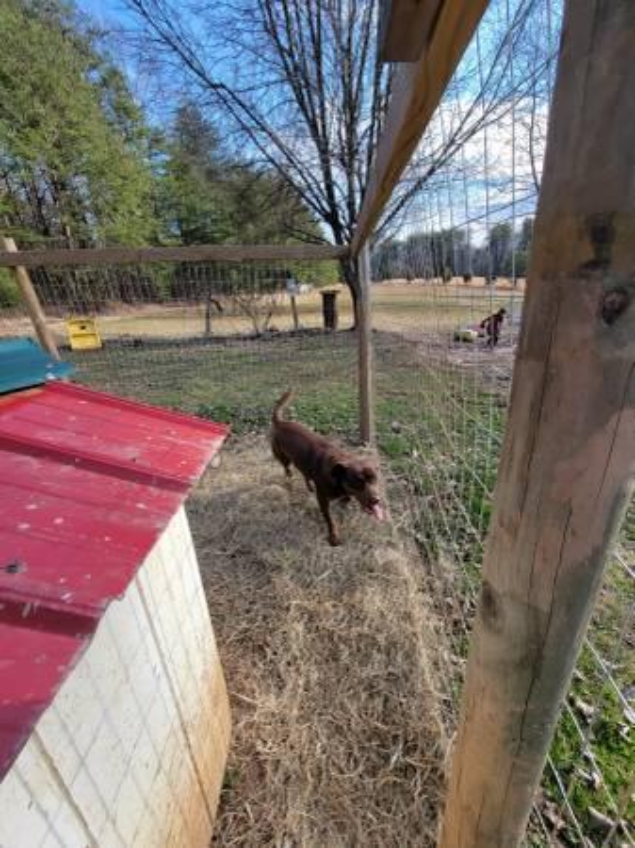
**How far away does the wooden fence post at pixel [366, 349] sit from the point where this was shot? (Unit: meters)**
From where the picture was taken, the wooden fence post at pixel [366, 349] is about 3.500 meters away.

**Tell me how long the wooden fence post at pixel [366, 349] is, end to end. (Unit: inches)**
The real-world length of the wooden fence post at pixel [366, 349] comes to approximately 55.1 inches.

